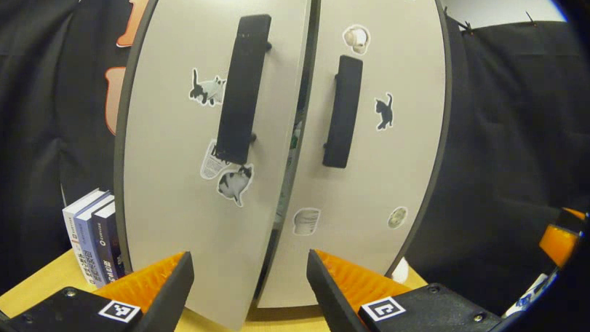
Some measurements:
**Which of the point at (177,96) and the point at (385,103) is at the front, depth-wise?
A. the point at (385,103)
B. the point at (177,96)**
B

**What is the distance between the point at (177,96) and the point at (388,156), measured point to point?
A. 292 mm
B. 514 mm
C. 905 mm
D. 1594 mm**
A

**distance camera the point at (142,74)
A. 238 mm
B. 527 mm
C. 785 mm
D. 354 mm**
A

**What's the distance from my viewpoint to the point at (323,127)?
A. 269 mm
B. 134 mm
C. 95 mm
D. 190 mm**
A

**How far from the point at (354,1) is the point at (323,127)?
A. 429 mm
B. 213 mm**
B

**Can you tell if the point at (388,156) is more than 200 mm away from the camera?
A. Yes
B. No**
A

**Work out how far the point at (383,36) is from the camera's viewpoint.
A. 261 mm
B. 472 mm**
A

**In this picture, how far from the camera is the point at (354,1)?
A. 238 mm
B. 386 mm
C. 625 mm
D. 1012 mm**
A

